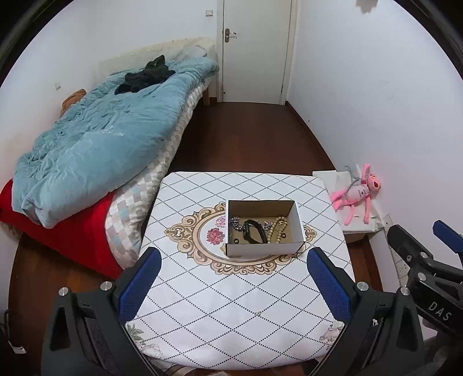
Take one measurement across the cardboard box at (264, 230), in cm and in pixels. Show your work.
Physical size ~ 13.9 cm
Edges: (264, 200), (264, 256)
Size in the image = 256 - 200 = 56 px
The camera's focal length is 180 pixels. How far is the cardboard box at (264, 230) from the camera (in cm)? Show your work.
Distance = focal length * physical size / size in the image = 180 * 13.9 / 56 = 44.7 cm
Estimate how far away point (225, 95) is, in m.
2.094
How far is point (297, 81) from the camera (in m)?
1.682
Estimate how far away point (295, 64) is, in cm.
162.0
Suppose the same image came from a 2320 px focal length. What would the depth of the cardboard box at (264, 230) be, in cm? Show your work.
Distance = focal length * physical size / size in the image = 2320 * 13.9 / 56 = 575.9 cm
